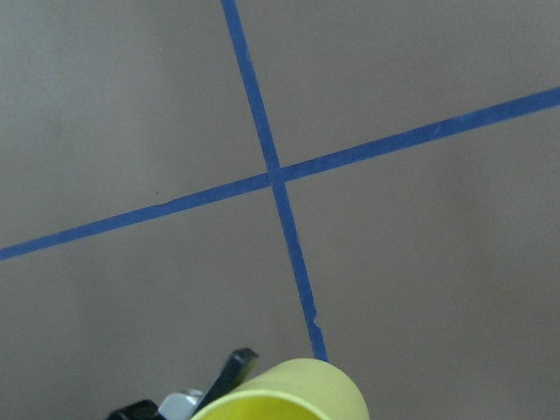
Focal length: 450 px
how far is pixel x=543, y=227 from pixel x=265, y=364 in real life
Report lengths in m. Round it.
0.21 m
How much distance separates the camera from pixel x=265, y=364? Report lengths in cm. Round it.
33 cm
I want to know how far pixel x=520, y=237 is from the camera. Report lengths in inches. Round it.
10 in
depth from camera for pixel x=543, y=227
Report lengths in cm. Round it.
26 cm
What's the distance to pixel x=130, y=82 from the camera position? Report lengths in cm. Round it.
35 cm
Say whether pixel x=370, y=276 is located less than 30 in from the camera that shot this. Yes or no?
yes
